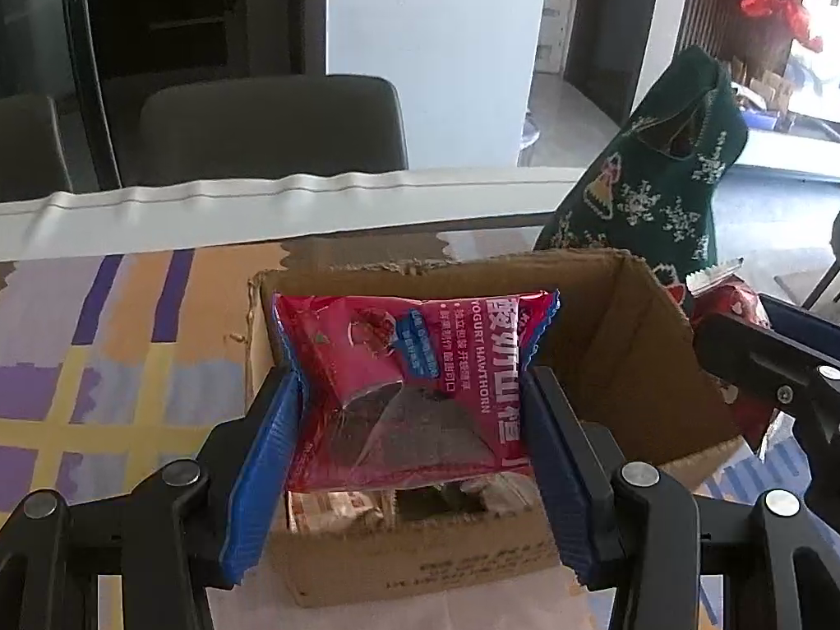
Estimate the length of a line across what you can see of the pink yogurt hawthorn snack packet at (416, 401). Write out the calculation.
Real size ≈ 4.6 cm
Edge pixels: (415, 300), (418, 486)
Size in the image = sqrt((418 - 415)^2 + (486 - 300)^2) = 186 px
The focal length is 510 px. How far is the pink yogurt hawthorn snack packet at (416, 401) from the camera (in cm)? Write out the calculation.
Depth = focal length * real size / size in the image = 510 * 4.6 / 186 = 12.6 cm
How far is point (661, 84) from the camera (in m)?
0.390
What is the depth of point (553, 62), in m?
3.402
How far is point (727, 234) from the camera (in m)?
1.938
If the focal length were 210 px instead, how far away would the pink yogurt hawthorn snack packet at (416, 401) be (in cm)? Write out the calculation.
Depth = focal length * real size / size in the image = 210 * 4.6 / 186 = 5.2 cm
